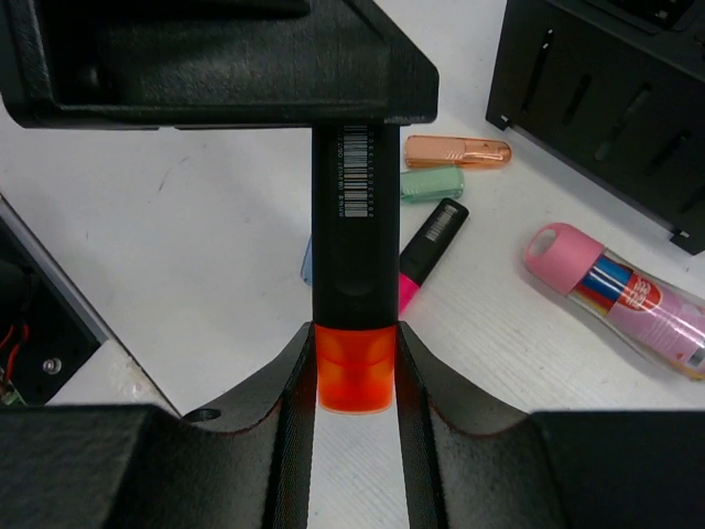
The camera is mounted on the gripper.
shallower of the orange highlighter at (355, 220) and the black box at (617, 77): the orange highlighter
point-to-point distance the black box at (617, 77)–the orange highlighter at (355, 220): 20.8cm
nearer the camera, pixel (485, 181) or pixel (604, 355): pixel (604, 355)
farther object (pixel (252, 235) | pixel (610, 42)): pixel (252, 235)
